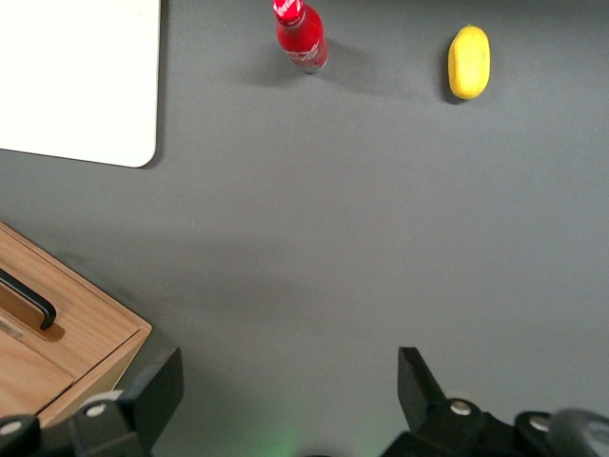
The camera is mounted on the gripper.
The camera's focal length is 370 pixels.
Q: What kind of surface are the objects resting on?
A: They are resting on a plain, smooth grey surface.
Q: Of point <31, 294> and point <215, 276>, which one is farther from the camera?
A: point <215, 276>
Q: What depth would a depth sensor at the camera report for point <77, 32> (mm)?
A: 519 millimeters
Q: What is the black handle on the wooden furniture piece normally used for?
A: It is normally used for pulling something open.
Q: Estimate how far from the lens point <285, 328> is. Answer in mm.
A: 593 millimeters
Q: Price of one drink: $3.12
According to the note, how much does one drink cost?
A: $3.12
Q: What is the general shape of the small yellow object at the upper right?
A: A rounded, elongated oval
Q: Relative to the camera, is the wooden two-drawer cabinet at <57, 334> nearer than the coke bottle at <300, 36>?
A: no
